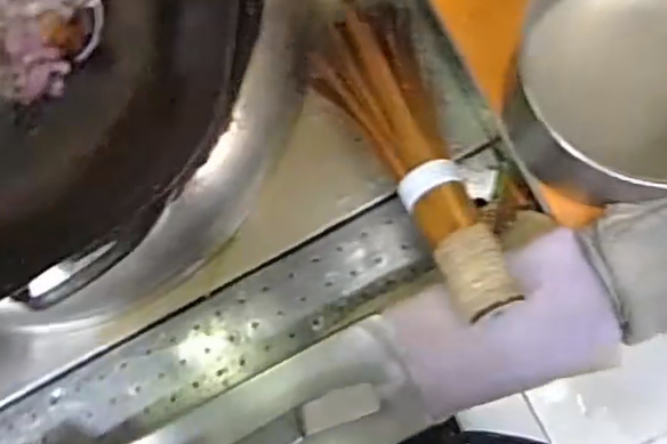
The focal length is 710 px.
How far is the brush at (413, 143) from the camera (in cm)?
56.0
